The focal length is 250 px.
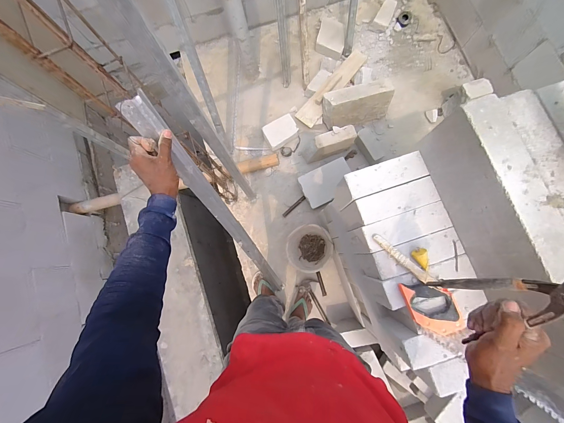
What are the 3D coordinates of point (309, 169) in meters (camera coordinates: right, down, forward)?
(0.156, -0.237, 1.438)

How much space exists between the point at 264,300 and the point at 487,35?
1757 millimetres

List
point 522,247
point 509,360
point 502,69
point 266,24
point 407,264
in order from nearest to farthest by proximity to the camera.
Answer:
point 509,360 → point 522,247 → point 407,264 → point 502,69 → point 266,24

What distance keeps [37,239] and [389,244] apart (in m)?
1.44

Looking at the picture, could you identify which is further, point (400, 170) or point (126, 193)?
point (126, 193)

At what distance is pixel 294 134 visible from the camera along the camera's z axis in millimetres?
1438

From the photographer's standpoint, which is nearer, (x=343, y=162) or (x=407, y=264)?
(x=407, y=264)

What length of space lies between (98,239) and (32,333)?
22.79 inches

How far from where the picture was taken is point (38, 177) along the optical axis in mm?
1194

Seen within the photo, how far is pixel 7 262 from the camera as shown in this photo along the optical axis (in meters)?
0.97

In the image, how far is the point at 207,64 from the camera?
61.39 inches

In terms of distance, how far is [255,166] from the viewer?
4.718ft

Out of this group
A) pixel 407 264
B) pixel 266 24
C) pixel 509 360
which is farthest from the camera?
pixel 266 24

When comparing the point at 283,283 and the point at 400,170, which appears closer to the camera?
the point at 400,170

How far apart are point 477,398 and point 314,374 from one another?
0.761 feet

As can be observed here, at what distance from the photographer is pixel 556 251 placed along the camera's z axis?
45.5cm

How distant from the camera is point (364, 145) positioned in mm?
1369

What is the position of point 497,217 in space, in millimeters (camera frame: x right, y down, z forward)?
(448, 13, 521)

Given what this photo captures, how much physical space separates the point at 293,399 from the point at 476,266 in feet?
1.88

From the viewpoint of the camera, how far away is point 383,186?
0.68 m

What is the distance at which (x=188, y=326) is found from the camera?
1.28 m

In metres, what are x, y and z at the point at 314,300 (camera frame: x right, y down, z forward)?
(0.175, 0.480, 1.348)

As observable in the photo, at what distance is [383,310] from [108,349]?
76.4cm
